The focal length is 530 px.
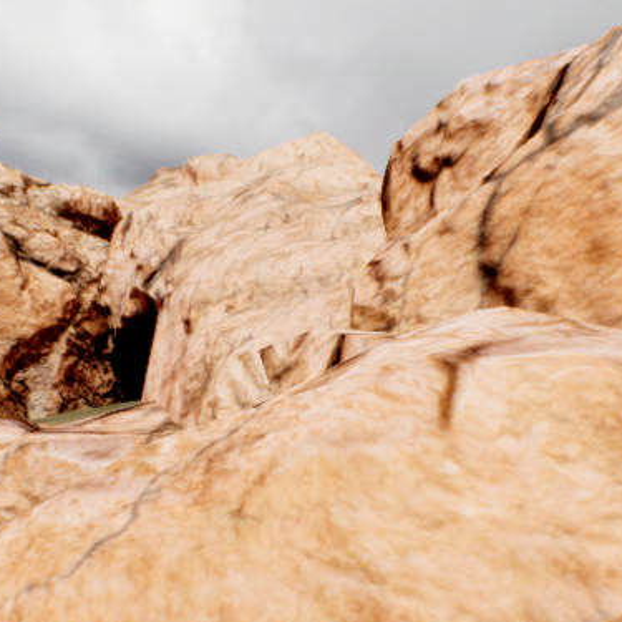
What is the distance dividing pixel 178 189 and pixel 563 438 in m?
44.7

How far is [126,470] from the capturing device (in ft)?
26.5

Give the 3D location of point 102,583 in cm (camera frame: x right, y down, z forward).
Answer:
(-245, 320, 577)

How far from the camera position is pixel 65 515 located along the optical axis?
7351 millimetres

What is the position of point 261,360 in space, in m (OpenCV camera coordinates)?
(-1.16, 1.20, 12.12)

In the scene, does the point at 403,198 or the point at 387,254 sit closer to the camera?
the point at 387,254

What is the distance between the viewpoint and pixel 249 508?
601 centimetres

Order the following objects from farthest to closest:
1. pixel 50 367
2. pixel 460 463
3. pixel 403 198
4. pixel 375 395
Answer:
pixel 50 367, pixel 403 198, pixel 375 395, pixel 460 463

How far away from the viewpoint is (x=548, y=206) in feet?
32.0

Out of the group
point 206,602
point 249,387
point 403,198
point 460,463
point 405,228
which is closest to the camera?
point 206,602

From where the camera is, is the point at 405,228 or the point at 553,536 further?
the point at 405,228

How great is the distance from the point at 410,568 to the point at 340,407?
240 cm

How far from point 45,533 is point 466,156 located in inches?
503

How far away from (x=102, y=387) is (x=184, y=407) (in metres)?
12.5

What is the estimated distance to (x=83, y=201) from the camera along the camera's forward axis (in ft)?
83.9

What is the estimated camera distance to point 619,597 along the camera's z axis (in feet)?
14.3

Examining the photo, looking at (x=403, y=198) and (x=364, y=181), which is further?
(x=364, y=181)

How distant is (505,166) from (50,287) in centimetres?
1770

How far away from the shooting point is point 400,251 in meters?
12.8

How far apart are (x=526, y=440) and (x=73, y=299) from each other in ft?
66.8

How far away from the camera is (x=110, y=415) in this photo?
590 inches

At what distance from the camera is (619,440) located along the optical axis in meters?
5.65

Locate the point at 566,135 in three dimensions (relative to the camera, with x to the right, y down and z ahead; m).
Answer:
(4.62, -3.10, 10.34)
